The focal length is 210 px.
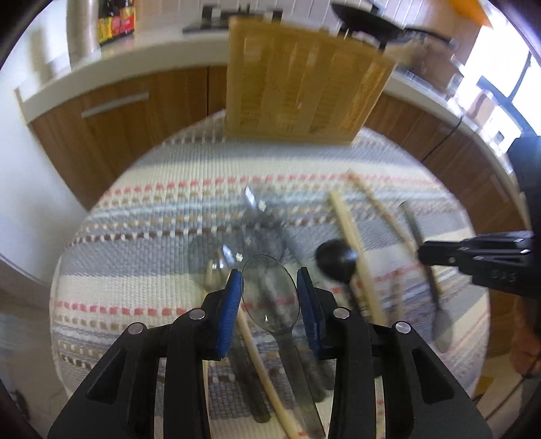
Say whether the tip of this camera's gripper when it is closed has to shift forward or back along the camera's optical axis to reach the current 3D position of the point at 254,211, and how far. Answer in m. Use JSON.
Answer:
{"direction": "forward", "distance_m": 0.053}

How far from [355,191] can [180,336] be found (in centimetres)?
21.4

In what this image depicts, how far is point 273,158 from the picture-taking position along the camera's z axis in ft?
0.723

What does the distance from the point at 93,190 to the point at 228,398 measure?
1.711 ft

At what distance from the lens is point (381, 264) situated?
17.8 centimetres

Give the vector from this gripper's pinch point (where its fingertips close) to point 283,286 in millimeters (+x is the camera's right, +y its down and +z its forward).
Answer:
(10, 10, 14)

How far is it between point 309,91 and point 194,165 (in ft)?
0.461

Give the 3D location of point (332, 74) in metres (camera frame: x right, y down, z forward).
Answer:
(0.060, -0.144, 0.157)

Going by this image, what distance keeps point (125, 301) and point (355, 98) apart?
0.961 ft

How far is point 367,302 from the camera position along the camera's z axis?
0.156 metres

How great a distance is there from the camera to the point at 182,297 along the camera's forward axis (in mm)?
138

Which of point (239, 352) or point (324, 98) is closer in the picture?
point (239, 352)

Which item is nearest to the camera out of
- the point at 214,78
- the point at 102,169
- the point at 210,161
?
the point at 210,161

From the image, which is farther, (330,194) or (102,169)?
(102,169)

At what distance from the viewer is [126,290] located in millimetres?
130

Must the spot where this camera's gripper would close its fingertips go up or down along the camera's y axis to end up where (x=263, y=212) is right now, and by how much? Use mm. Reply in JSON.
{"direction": "up", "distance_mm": 45}

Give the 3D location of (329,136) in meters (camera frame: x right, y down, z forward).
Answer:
(0.073, -0.108, 0.235)

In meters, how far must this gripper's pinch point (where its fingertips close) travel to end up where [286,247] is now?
0.045

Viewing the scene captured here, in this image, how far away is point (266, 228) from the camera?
17.7 centimetres

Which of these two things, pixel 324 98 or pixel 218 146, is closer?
pixel 324 98

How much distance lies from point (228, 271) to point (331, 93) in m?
0.197

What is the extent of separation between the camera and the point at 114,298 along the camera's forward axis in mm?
124

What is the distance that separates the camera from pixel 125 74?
19.1cm

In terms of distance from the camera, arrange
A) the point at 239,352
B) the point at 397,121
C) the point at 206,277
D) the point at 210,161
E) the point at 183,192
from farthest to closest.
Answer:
1. the point at 397,121
2. the point at 210,161
3. the point at 183,192
4. the point at 206,277
5. the point at 239,352

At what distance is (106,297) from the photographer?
0.403 feet

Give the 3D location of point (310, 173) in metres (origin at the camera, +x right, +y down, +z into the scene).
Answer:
(0.044, -0.055, 0.218)

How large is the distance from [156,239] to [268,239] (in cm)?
9.6
